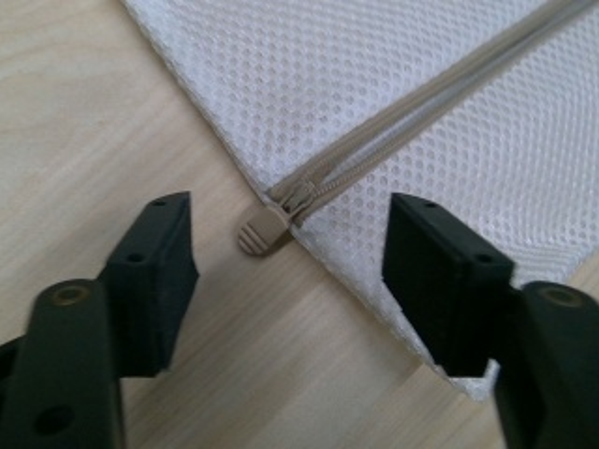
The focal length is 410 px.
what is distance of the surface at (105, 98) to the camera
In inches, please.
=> Approx. 4.7 in
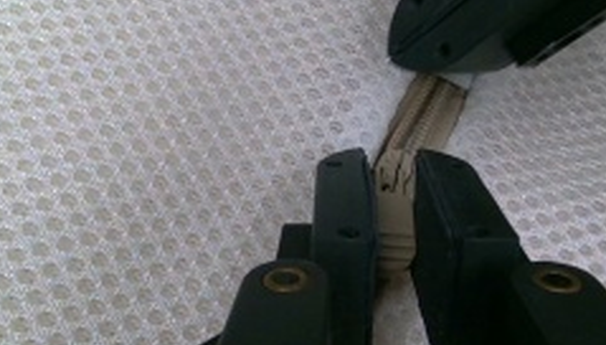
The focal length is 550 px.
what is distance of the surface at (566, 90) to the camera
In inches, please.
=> Approx. 4.8 in
